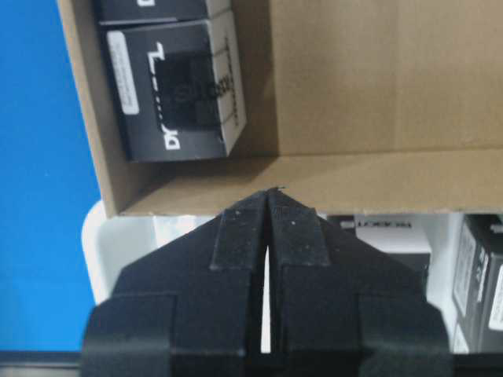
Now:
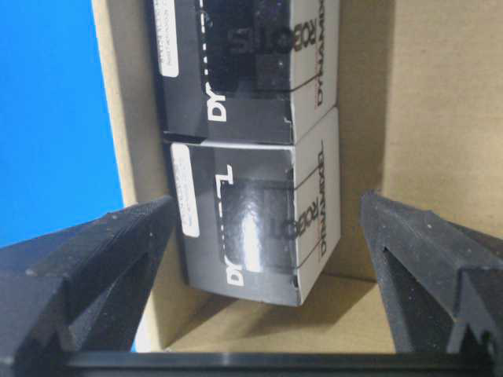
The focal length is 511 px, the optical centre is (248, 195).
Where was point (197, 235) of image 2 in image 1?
[137, 112]
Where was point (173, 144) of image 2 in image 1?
[109, 32]
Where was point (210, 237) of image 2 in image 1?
[148, 111]
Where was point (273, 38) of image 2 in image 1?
out of view
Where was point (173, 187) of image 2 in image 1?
[111, 72]
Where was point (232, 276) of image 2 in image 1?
[169, 142]
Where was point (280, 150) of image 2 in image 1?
[199, 24]
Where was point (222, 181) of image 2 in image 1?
[154, 58]
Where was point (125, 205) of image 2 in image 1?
[77, 82]
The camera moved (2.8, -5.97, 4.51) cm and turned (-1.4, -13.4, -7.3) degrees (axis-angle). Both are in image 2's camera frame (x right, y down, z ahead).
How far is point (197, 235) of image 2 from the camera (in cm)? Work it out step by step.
Match in image 1: (137, 112)
Lens distortion: small
With the camera's turn undone = (137, 112) rotated by (1.4, 13.4, 7.3) degrees = (270, 95)
Shift in y = 95 - 235 = -140 px
Pixels from centre = 95 - 195 = -100 px
Depth = (focal length * move down - pixels from centre * move ahead) / shift = (511 * (-5.97) - (-100) * 4.51) / (-140) = (-3050.67 - (-451)) / (-140) = -2599.67 / (-140) = 18.6 cm
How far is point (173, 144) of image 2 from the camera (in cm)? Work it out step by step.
Match in image 1: (109, 32)
Lens distortion: small
With the camera's turn undone = (109, 32) rotated by (1.4, 13.4, 7.3) degrees = (253, 15)
Shift in y = 15 - 144 = -129 px
Pixels from centre = 15 - 195 = -180 px
Depth = (focal length * move down - pixels from centre * move ahead) / shift = (511 * (-5.97) - (-180) * 4.51) / (-129) = (-3050.67 - (-811.8)) / (-129) = -2238.87 / (-129) = 17.4 cm
